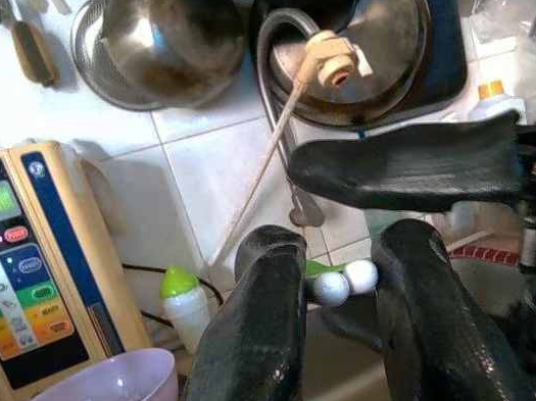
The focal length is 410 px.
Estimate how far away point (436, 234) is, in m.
0.099
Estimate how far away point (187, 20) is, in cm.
48.4
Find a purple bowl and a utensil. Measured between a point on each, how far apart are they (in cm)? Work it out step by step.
Purple bowl: at (141, 377), depth ≈ 38.7 cm
Utensil: at (174, 31), depth ≈ 47.7 cm
Difference across the image ≈ 37.0 cm
Depth difference = 47.7 - 38.7 = 9.0 cm
Distance = sqrt(difference across the image^2 + depth difference^2) = sqrt(37.0^2 + 9.0^2) = 38.1 cm
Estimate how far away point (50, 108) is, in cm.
54.3
